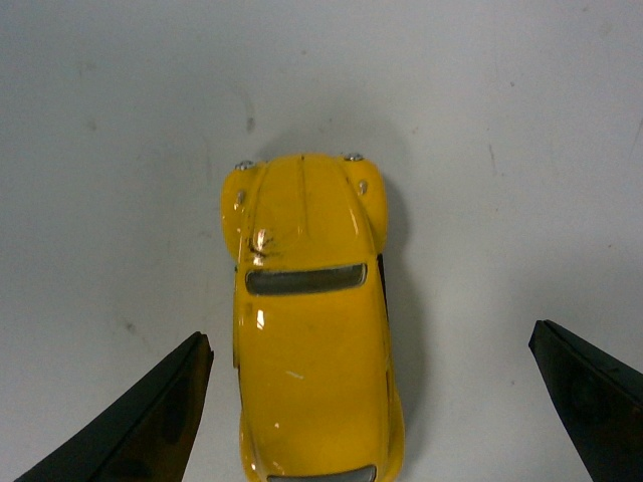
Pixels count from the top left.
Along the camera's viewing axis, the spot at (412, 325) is 5 in out.
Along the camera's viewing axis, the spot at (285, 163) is 4 in out.
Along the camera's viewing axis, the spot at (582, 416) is 3 in out.
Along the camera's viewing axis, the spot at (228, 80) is 5 in out.
